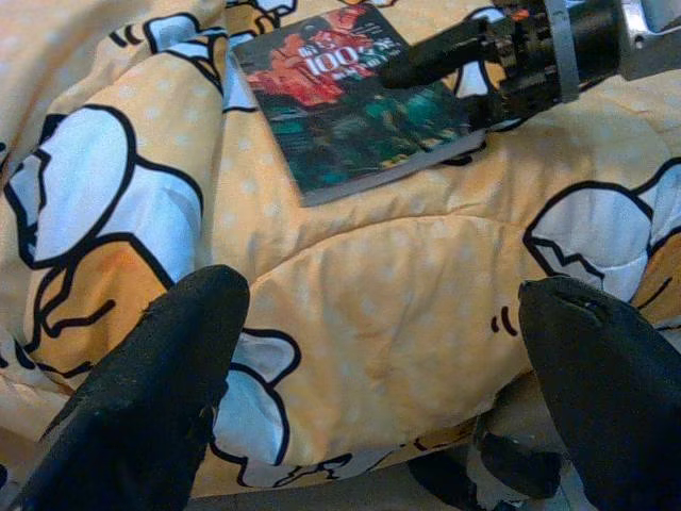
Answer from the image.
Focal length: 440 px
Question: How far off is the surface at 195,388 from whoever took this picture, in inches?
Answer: 2.9 in

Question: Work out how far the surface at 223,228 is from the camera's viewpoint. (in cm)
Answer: 27.5 cm

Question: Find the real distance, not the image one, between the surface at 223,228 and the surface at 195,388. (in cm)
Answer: 21.2 cm

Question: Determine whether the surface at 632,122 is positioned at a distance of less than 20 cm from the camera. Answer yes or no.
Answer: No

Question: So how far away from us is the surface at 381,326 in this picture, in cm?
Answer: 30.7 cm

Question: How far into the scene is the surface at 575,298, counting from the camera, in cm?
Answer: 8.4 cm

